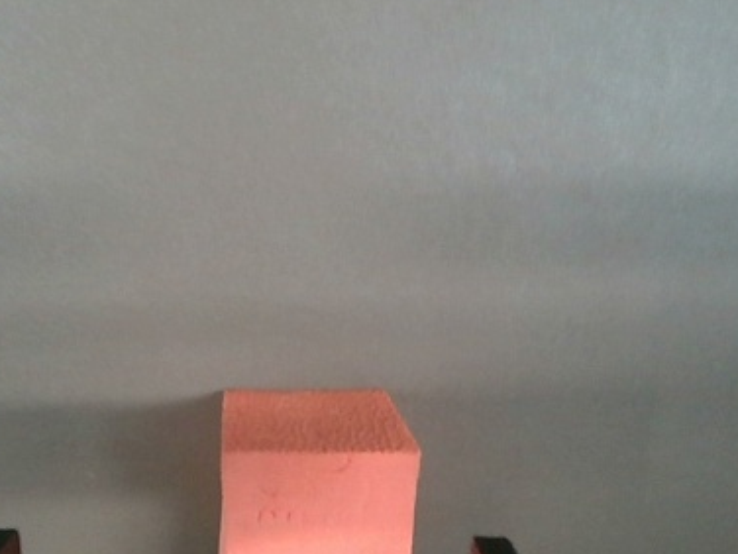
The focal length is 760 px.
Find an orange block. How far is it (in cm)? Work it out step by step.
Location: (320, 464)
Edges: (222, 515), (413, 515)
Size in pixels = 413 - 222 = 191 px
True size ~ 5.6 cm
Distance = focal length * true size / size in pixels = 760 * 5.6 / 191 = 22.3 cm
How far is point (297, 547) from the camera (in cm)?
22.3
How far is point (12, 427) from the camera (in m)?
0.27
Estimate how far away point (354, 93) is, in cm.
26.0
